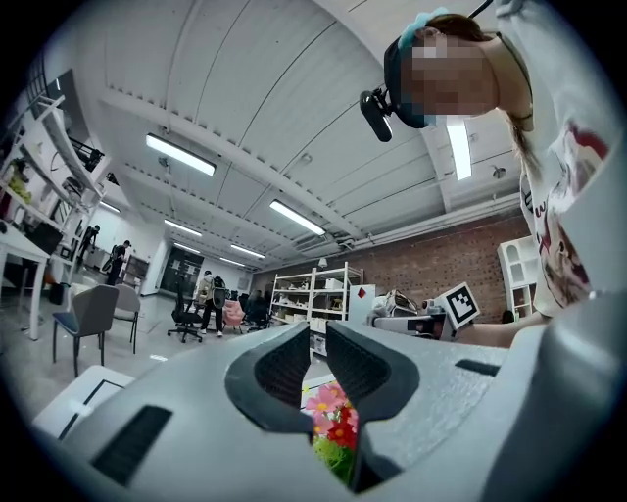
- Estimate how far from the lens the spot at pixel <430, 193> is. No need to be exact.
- 2.1 metres.
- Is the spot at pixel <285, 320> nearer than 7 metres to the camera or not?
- Yes.
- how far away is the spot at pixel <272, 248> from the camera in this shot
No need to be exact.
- 5.3 metres.
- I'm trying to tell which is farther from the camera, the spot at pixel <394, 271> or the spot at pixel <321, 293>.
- The spot at pixel <321, 293>.
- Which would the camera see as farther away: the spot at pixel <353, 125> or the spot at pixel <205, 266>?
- The spot at pixel <205, 266>.
